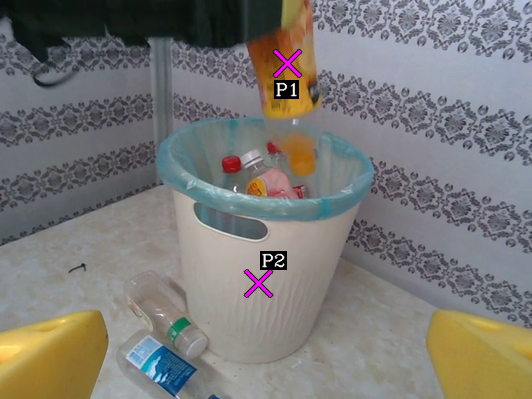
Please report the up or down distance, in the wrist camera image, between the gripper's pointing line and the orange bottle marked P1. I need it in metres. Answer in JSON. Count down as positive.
{"down_m": -0.059}
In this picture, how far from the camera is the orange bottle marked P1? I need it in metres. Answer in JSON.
{"estimate_m": 0.293}
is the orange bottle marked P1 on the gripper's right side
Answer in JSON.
{"estimate": true}
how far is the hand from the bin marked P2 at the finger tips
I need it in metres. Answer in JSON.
{"estimate_m": 0.298}
